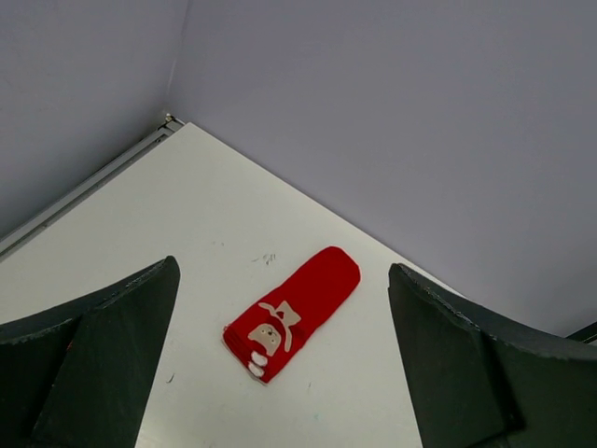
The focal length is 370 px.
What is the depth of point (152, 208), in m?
0.52
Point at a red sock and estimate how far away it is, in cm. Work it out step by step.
Position in the image: (276, 326)
Edges: (275, 289), (314, 329)
Apparent size = sqrt((314 - 275)^2 + (329 - 289)^2) = 56 px
True size: about 7.6 cm
Distance = focal length * true size / apparent size = 370 * 7.6 / 56 = 50.2 cm
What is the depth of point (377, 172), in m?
0.60
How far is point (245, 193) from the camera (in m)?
0.61
